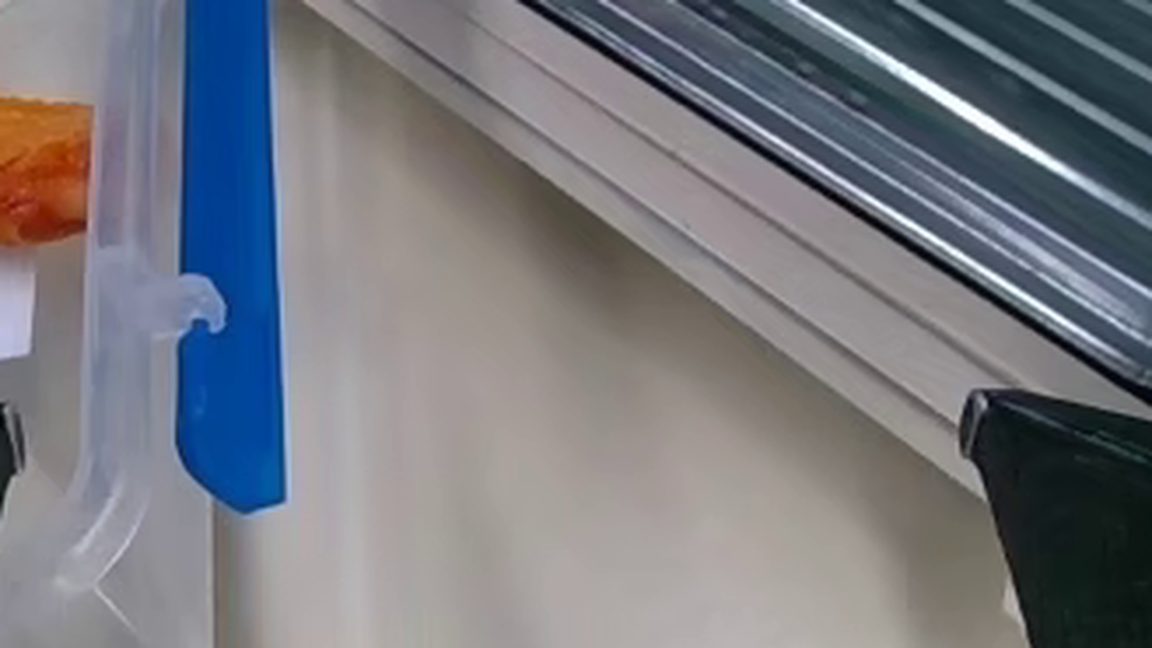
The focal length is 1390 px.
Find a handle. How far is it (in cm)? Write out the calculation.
Pixel: (229, 222)
Edges: (185, 146), (272, 144)
Size in the image = √((272 - 185)² + (146 - 144)²) = 87 px
Real size ≈ 1.2 cm
Distance = focal length · real size / size in the image = 1390 · 1.2 / 87 = 19.2 cm
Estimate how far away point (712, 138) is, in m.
0.24
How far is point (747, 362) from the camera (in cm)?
25.6
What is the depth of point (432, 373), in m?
0.27
